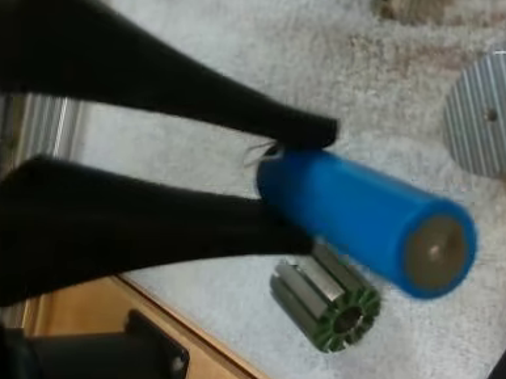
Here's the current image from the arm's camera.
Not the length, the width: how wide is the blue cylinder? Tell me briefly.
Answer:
Something like 1.7 centimetres.
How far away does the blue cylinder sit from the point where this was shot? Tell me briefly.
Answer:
Depth: 13.9 centimetres.
